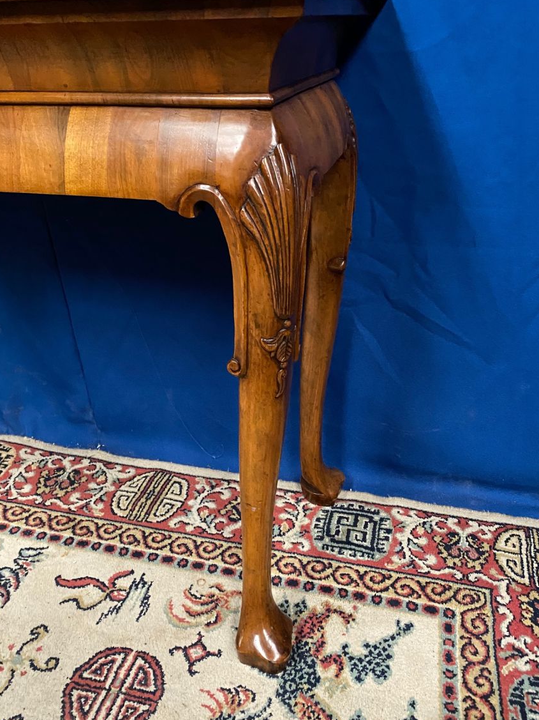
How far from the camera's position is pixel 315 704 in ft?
2.61

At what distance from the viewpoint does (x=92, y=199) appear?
105 cm

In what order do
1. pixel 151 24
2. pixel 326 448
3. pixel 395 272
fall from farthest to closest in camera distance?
1. pixel 326 448
2. pixel 395 272
3. pixel 151 24

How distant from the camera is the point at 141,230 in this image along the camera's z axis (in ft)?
3.47

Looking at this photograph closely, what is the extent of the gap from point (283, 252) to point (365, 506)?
0.66 metres

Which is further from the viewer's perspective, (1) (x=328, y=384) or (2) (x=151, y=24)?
(1) (x=328, y=384)

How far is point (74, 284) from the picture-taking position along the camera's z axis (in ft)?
3.75

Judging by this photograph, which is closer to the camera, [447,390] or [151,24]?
[151,24]

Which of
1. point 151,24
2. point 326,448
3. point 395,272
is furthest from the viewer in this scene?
point 326,448

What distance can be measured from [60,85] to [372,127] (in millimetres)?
470

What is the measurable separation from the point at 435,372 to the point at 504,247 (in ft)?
0.76

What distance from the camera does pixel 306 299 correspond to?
979 millimetres

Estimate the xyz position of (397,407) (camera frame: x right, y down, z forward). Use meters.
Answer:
(0.22, 0.08, 1.09)

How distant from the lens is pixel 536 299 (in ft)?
3.12

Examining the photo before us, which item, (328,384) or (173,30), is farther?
(328,384)

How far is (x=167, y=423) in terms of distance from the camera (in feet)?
4.03

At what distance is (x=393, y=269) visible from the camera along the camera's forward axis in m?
0.98

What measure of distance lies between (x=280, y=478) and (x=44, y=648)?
503 mm

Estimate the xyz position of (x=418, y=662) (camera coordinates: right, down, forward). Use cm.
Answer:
(20, 40, 84)

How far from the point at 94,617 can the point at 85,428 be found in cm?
46

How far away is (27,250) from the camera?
1143 millimetres

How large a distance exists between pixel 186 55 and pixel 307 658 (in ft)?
2.46

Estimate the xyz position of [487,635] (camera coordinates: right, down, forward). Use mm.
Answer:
(300, 379, 881)
